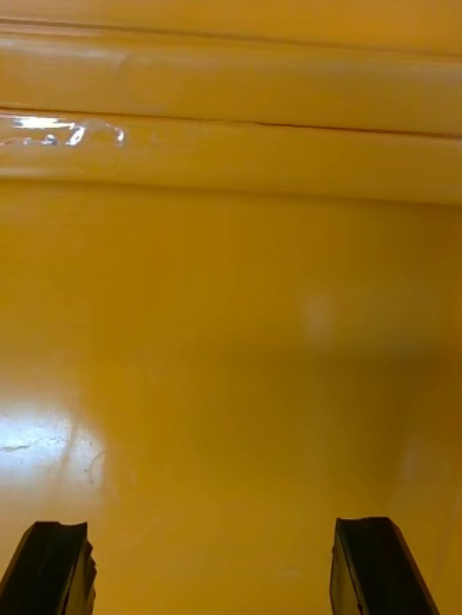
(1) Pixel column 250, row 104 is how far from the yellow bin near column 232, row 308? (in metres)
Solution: Roughly 0.093 m
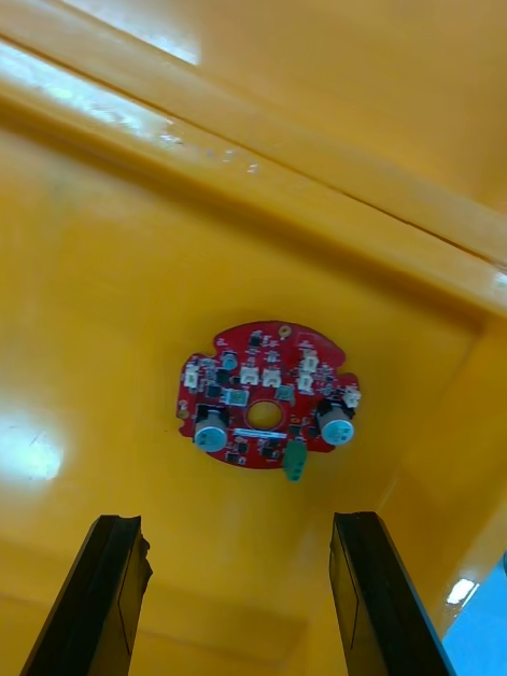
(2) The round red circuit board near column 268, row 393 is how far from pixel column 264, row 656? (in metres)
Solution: Roughly 0.200 m
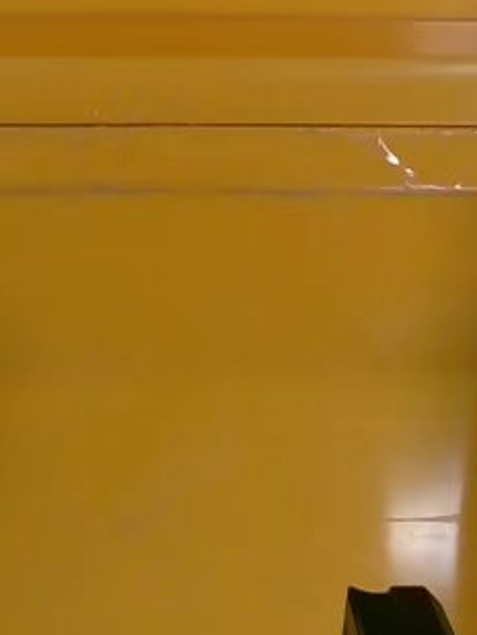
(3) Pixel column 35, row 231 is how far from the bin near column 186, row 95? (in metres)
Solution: Roughly 0.092 m
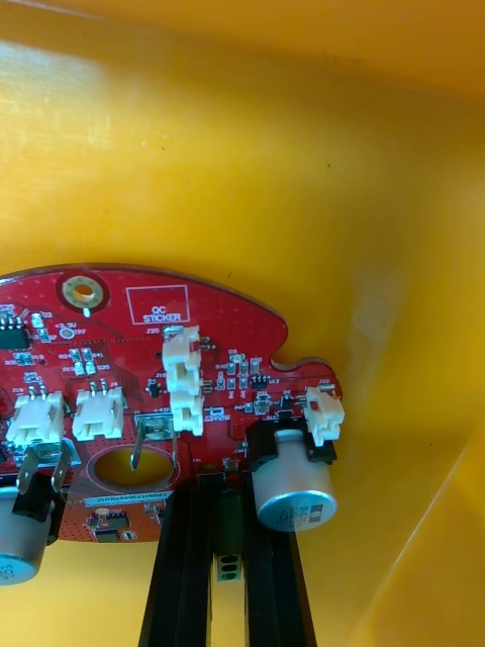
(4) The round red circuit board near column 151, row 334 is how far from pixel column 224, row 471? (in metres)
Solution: Roughly 0.043 m
